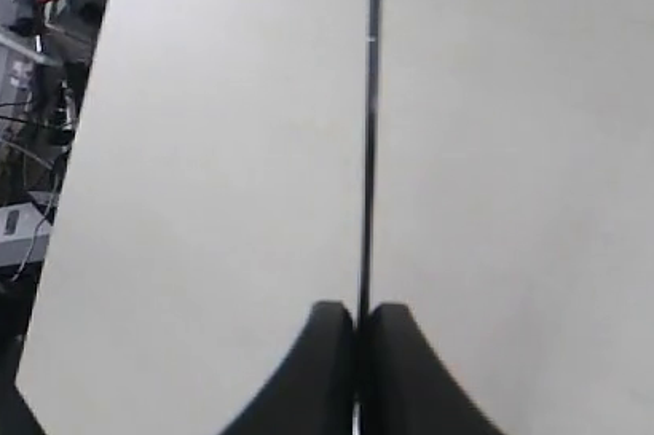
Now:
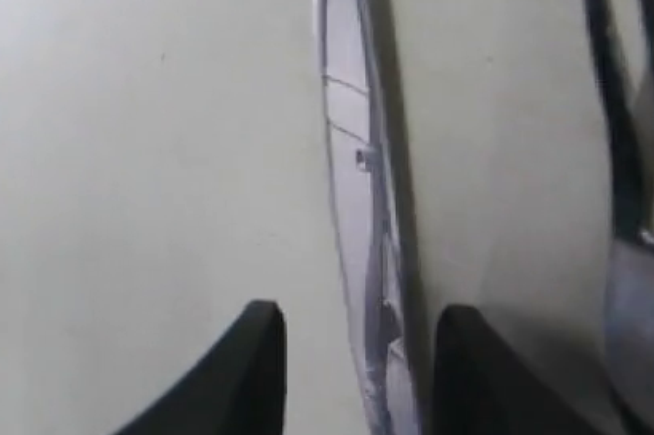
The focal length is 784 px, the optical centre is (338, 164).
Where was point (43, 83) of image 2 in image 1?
[407, 55]
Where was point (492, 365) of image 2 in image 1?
on the gripper
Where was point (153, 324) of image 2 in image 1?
[515, 254]
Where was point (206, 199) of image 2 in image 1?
[614, 150]
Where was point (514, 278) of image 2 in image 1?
out of view
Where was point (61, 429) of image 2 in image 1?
hidden
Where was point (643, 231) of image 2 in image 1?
out of view
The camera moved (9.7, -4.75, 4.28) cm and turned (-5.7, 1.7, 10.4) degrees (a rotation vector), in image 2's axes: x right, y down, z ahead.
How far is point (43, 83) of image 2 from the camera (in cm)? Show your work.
Same point in image 1: (407, 55)
Lens distortion: small
With the camera's turn undone = (407, 55) rotated by (5.7, -1.7, -10.4) degrees = (357, -34)
Parallax in x = 357 − 43 = 314 px
Pixels from centre = 357 − 338 = 19 px
Depth = (focal length × move right − pixels from centre × move ahead) / parallax = (784 × 9.7 − 19 × 4.28) / 314 = (7604.8 − 81.32) / 314 = 7523.48 / 314 = 24.0 cm
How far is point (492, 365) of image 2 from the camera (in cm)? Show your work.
Same point in image 1: it moves with the camera, so can't triangulate
Depth ≈ 9.5 cm
